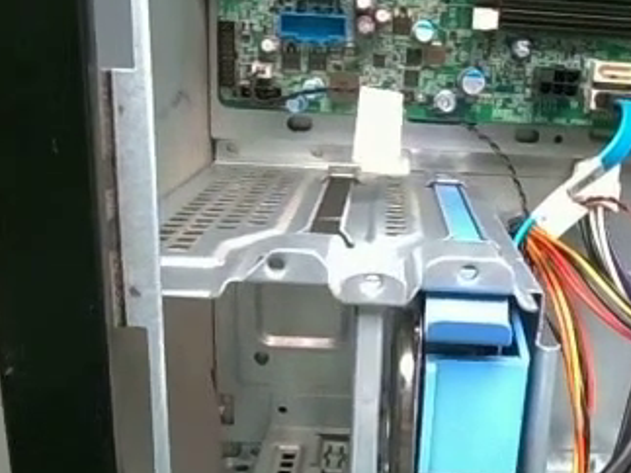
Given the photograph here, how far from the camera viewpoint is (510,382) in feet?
0.497

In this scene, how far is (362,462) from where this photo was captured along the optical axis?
0.162 meters

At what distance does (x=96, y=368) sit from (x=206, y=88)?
0.164m

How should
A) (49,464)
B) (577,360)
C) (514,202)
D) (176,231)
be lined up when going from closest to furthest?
(49,464) < (176,231) < (577,360) < (514,202)

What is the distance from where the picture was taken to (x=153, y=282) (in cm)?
14.2

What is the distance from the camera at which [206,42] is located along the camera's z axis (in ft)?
0.922

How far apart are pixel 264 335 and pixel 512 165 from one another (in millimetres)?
120

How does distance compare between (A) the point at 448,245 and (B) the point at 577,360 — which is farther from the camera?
(B) the point at 577,360

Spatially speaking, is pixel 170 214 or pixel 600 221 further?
pixel 600 221

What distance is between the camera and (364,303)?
0.487 feet

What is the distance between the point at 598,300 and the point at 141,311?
15.4cm

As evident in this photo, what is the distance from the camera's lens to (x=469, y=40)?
269mm

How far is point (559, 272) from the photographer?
25.0 centimetres

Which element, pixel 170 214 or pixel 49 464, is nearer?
pixel 49 464

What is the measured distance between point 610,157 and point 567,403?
12.5 centimetres

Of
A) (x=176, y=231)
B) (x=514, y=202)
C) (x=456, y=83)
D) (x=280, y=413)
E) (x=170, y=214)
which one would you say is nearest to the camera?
(x=176, y=231)

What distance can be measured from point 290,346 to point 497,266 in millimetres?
186

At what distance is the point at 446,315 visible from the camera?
0.477 ft

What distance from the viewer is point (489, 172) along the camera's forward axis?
0.290 m

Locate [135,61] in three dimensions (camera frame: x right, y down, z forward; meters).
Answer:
(-0.029, -0.028, 0.133)

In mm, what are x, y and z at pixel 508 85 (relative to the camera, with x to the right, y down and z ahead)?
(68, -53, 270)

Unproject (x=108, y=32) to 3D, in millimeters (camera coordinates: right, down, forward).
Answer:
(-32, -32, 130)
